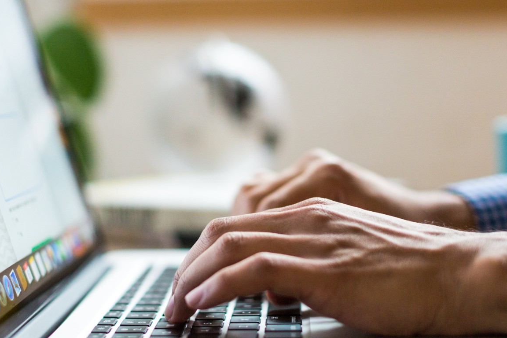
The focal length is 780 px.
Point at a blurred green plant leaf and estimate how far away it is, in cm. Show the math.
Location: (74, 63)
Edge pixels: (61, 22), (86, 109)
Size in the image = √((86 − 61)² + (109 − 22)²) = 91 px
Actual size ≈ 8.3 cm
Distance from the camera = focal length × actual size ÷ size in the image = 780 × 8.3 ÷ 91 = 71.1 cm
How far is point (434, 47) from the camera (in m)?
0.846
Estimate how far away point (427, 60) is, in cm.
85.0
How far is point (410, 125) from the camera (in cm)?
86.8
